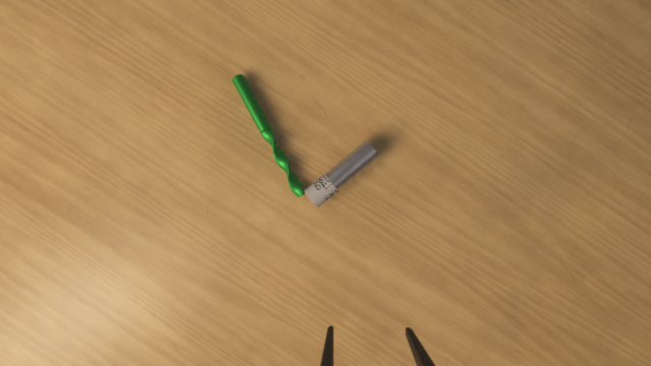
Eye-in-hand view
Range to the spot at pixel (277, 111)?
0.250 metres.

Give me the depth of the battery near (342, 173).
0.233 metres.

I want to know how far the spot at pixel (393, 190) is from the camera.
0.250 metres.

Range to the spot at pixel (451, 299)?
0.255 metres.

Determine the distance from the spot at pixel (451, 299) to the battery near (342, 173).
0.146 metres.

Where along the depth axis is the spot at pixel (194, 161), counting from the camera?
0.257 metres.

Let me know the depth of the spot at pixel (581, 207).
0.244 metres.

